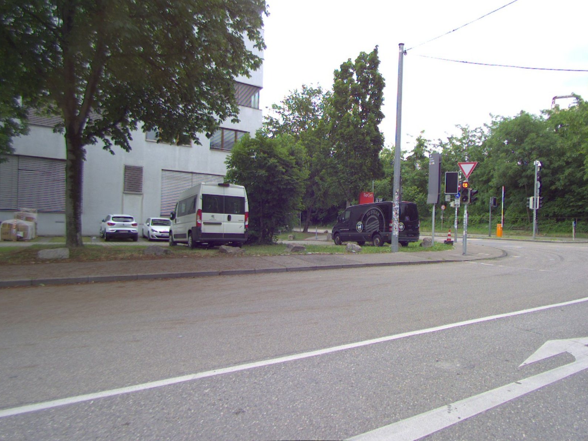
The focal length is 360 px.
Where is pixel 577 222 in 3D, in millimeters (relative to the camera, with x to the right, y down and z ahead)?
(27540, 158, 33856)

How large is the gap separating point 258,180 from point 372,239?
666 centimetres

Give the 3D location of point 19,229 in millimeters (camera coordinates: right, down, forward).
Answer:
(-14473, 458, 19786)

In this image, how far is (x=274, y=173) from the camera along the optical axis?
53.4ft

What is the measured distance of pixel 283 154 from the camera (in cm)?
1691

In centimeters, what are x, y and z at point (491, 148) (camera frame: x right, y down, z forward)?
(2253, -786, 4035)

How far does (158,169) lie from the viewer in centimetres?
2786

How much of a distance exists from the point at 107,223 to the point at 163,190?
6.81 meters

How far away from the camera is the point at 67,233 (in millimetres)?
11671

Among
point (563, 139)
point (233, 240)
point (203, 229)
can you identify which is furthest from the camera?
point (563, 139)

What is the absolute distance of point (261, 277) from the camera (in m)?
9.07

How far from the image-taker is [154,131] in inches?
571

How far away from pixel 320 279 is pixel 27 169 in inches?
936

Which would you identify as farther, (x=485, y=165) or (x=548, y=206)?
(x=485, y=165)

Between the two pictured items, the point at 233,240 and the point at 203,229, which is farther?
the point at 233,240

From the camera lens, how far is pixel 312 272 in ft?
32.8

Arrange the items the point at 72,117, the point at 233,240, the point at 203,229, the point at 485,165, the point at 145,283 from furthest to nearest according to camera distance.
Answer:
the point at 485,165, the point at 233,240, the point at 203,229, the point at 72,117, the point at 145,283

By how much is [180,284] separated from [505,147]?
141 feet

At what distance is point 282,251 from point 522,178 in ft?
110

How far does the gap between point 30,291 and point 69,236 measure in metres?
5.20

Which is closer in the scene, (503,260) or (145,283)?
(145,283)

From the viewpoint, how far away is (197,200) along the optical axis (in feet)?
43.6

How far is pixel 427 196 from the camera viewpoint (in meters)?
20.0
